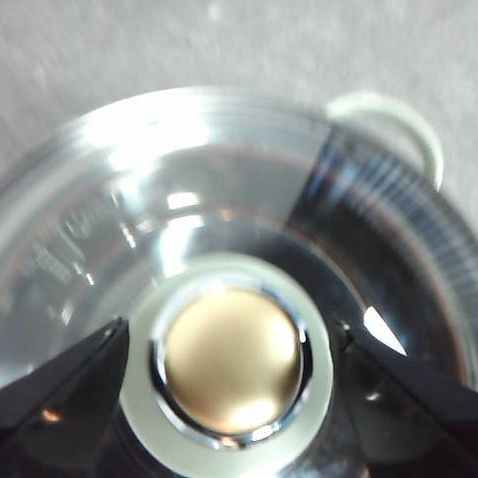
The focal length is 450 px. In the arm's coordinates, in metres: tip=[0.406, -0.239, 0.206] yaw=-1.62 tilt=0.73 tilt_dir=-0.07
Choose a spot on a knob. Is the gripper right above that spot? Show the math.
Knob: at (230, 361)
Going straight down, the gripper lands at: (228, 330)
Gap right in the picture ~ 0.000 m
Gap up in the picture ~ -0.009 m
Picture right, in the arm's axes = (cos(yaw), sin(yaw)) = (cos(-1.62), sin(-1.62)) = (-0.049, -0.999)
Picture up, in the arm's axes = (-sin(yaw), cos(yaw)) = (0.999, -0.049)
Move = gap right * picture right + gap up * picture up = 0.000 * (-0.049, -0.999) + (-0.009) * (0.999, -0.049) = (-0.009, 0.000) m
New position = tip + move = (0.406, -0.239) + (-0.009, 0.000) = (0.397, -0.239) m
Distance to move = sqrt((-0.009)**2 + 0.000**2) = 0.009 m
Lined up (within 0.02 m)? 0.009 < 0.02, so yes
